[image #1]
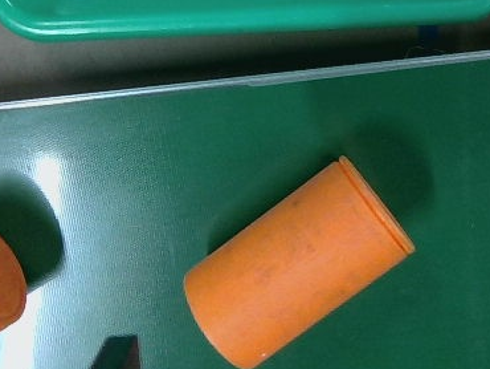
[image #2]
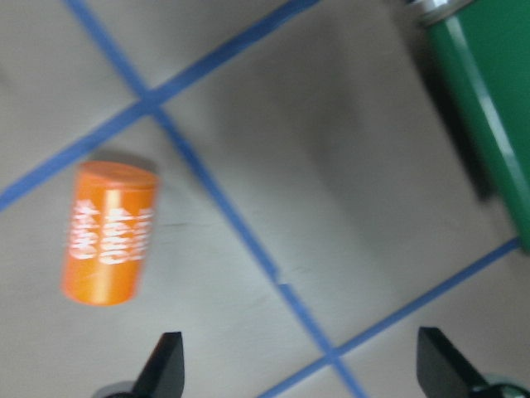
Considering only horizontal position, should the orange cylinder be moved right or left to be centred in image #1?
left

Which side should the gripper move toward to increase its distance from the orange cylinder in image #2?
right

